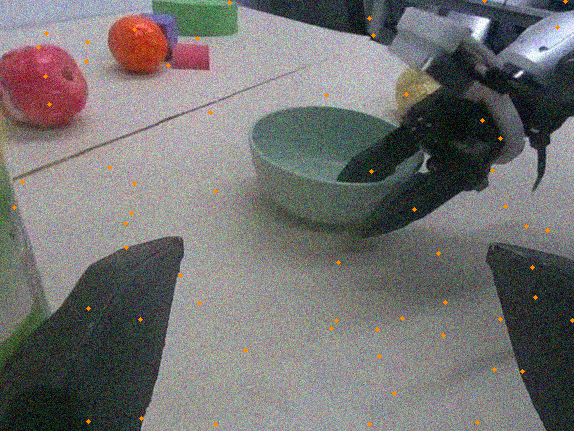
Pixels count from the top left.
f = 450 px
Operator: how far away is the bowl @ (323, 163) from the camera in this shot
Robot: 14.8 in
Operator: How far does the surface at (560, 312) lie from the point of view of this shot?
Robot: 2.8 in
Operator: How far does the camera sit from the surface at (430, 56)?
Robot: 9.5 in
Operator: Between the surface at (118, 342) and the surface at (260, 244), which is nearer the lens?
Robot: the surface at (118, 342)
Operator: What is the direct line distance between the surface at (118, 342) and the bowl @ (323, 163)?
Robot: 12.5 in
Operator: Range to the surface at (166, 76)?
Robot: 21.9 in
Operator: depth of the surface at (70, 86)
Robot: 15.7 in
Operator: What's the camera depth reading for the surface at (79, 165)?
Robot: 14.5 in
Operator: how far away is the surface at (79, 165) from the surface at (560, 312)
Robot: 14.5 in
